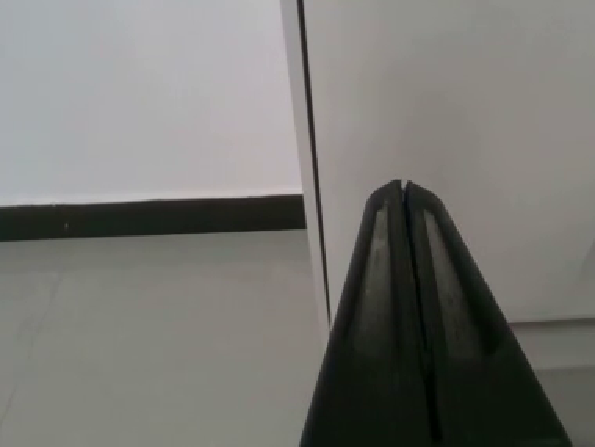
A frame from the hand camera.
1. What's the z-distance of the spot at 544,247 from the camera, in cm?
34.4 cm
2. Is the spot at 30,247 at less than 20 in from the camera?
no
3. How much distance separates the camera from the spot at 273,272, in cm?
59.6 cm
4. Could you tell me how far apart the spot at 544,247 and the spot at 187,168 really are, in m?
0.380 m
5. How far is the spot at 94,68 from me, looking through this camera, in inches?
19.6 in
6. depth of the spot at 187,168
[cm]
57.3 cm
